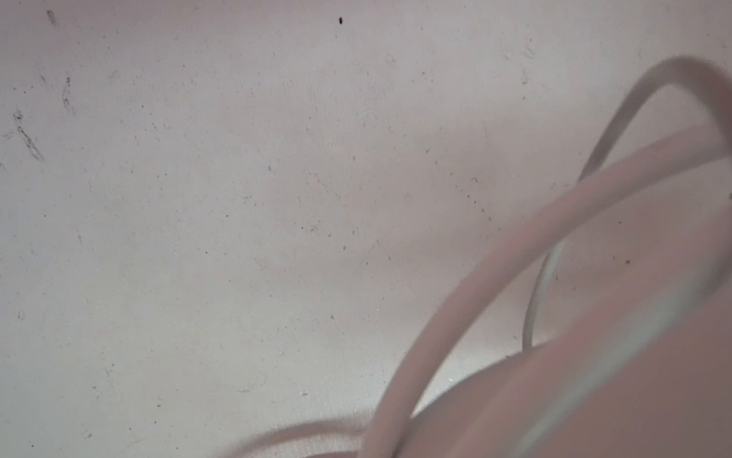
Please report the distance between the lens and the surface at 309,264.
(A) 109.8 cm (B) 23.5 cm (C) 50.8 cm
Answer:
B
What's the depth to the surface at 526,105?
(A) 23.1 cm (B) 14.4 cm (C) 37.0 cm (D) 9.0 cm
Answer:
A
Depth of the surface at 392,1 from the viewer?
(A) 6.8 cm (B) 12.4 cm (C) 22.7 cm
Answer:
C
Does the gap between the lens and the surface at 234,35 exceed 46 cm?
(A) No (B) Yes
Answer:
A
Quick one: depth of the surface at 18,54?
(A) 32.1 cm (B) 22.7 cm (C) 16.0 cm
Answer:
B
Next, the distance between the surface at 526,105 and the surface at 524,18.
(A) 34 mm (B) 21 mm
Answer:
A
